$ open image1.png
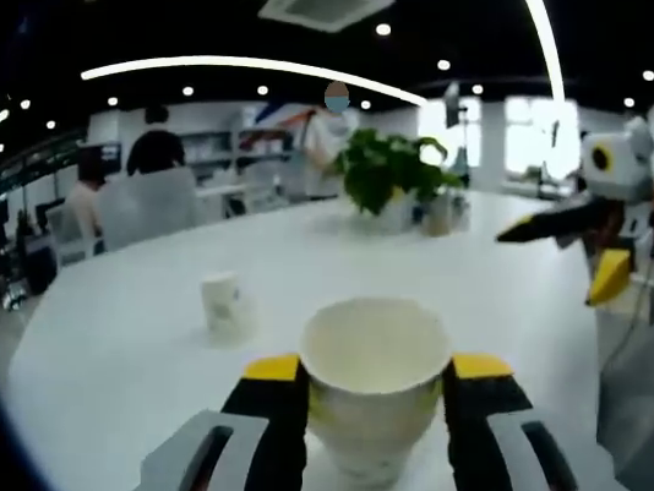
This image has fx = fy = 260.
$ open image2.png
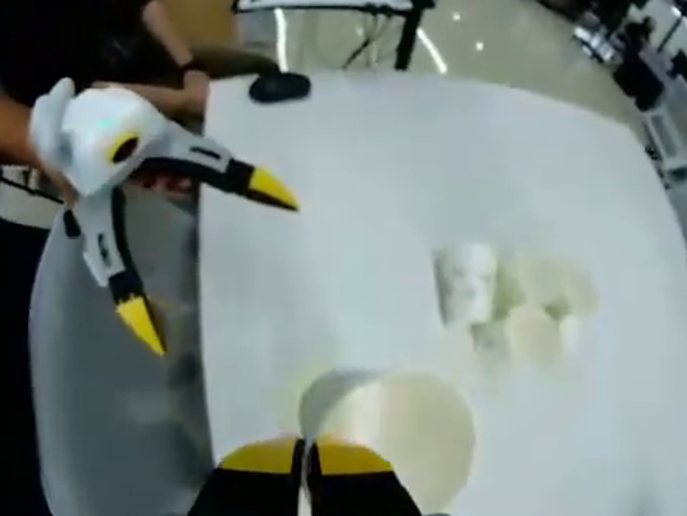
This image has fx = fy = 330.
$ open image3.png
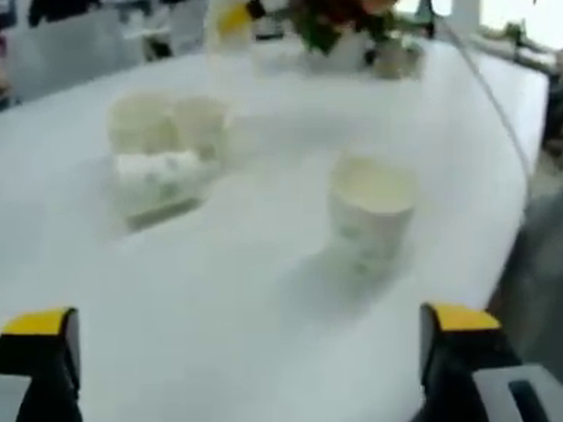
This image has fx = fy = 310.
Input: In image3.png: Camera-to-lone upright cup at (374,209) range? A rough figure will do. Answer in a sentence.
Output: Seen from the camera, the lone upright cup at (374,209) lies at a depth of 0.2 metres.
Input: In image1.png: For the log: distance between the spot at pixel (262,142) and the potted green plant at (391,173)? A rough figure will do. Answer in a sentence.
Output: As the crow flies, the spot at pixel (262,142) to the potted green plant at (391,173) is 5.1 metres.
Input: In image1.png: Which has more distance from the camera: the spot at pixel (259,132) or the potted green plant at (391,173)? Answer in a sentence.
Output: Between the potted green plant at (391,173) and the spot at pixel (259,132), the greater distance from the camera belongs to the spot at pixel (259,132).
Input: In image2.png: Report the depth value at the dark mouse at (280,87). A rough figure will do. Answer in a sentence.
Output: The z-distance from the camera to the dark mouse at (280,87) is 0.5 metres.
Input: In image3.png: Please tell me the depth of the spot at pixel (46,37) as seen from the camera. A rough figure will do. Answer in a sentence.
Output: The estimated depth of the spot at pixel (46,37) from the camera is 0.7 metres.
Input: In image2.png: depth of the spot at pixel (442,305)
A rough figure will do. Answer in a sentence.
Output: Along the camera's viewing axis, the spot at pixel (442,305) is 0.4 metres out.
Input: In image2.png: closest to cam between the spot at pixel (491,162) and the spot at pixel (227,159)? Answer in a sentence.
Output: Between the spot at pixel (491,162) and the spot at pixel (227,159), the lens is nearest to the spot at pixel (227,159).
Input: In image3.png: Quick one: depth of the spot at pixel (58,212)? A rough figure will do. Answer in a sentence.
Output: Relative to the camera, the spot at pixel (58,212) sits at a depth of 0.3 metres.
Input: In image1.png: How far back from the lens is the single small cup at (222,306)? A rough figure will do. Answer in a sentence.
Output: From the look of it, the single small cup at (222,306) is 0.3 metres from the camera.
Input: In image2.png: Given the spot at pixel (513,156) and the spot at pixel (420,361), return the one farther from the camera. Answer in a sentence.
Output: Depth comparison of the spot at pixel (513,156) and the spot at pixel (420,361): the farther is the spot at pixel (513,156).
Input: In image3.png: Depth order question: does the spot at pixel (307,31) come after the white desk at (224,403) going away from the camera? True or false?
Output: true
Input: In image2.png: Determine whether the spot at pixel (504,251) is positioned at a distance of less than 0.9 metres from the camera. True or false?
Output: true
